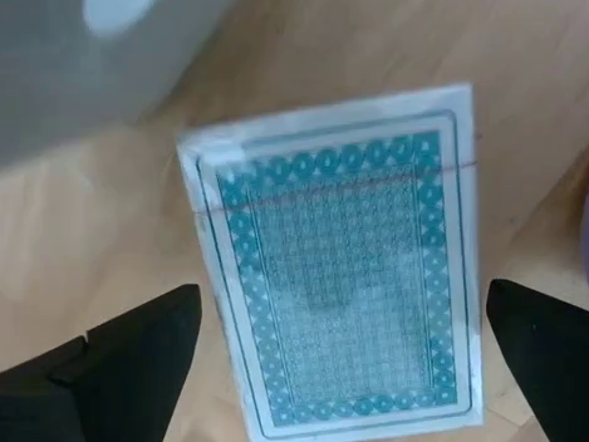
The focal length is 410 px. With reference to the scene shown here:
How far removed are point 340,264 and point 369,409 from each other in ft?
0.154

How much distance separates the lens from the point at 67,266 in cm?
12.2

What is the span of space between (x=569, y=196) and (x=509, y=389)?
6.3 centimetres

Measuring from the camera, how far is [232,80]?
0.100m

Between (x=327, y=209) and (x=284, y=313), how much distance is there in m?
0.031

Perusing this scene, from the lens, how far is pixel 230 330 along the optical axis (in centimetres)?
11.3

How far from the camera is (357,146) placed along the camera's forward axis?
0.097 m

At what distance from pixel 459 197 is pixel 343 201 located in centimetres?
2.9

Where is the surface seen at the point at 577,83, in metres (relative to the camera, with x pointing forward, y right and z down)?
(0.093, 0.067, -0.032)

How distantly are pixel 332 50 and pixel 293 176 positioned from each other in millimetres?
31

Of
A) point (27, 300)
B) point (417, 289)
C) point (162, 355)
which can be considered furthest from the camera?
point (27, 300)

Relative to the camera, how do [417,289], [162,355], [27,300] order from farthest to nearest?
[27,300] > [417,289] > [162,355]

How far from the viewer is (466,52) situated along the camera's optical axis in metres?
0.093

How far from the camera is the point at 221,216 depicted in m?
0.104

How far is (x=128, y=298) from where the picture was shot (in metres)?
0.124

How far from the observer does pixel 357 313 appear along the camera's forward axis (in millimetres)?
109

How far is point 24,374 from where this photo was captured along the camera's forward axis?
6.2 centimetres

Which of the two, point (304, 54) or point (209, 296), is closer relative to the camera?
point (304, 54)

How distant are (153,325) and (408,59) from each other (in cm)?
8.1

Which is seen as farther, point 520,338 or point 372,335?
point 372,335

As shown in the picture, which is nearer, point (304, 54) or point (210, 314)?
point (304, 54)

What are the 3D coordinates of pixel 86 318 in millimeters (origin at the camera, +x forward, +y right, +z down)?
(127, -65, 30)

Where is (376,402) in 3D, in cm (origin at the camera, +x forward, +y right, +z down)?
(11.7, 2.4, 5.3)
